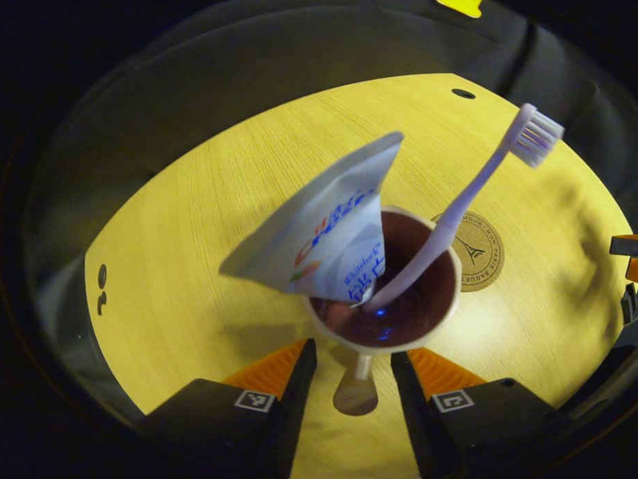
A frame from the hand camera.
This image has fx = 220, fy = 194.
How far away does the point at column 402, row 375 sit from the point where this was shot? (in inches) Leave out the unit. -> 3.6
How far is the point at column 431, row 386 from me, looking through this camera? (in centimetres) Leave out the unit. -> 7.1
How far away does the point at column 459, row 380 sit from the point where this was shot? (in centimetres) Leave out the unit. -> 6.9
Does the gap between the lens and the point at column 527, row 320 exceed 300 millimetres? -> no
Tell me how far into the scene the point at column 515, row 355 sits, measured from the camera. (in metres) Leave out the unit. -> 0.130
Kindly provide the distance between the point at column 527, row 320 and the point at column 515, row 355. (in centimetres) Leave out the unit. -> 4.7
